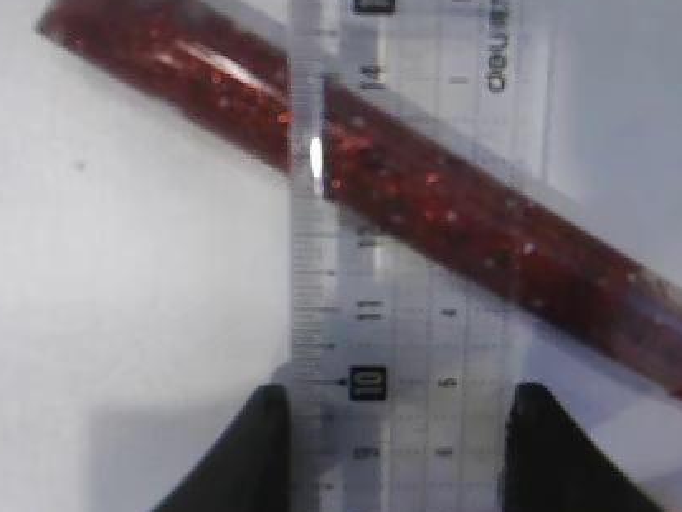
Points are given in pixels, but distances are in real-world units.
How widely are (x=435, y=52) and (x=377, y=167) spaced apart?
17 mm

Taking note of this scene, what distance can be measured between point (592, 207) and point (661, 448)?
41 millimetres

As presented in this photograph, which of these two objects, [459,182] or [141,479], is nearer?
[459,182]

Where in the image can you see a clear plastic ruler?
(408, 286)

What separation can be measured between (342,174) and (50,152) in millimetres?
43

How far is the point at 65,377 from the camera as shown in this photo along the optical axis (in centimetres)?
12.4

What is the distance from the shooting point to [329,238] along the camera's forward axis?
10.7cm

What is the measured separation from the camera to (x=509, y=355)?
0.401 ft

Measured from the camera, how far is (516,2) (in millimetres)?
111

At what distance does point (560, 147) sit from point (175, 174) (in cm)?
5.6

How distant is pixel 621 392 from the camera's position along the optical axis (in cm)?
12.4

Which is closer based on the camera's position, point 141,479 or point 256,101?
point 256,101

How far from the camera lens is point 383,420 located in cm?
11.0

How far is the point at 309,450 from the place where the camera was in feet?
0.37

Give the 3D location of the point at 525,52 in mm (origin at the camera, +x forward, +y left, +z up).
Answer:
(113, -26, 29)

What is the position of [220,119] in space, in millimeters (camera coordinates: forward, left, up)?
(105, 15, 17)

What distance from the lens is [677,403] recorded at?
4.88 inches

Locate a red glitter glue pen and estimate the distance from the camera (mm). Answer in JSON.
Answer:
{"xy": [483, 230], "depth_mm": 106}
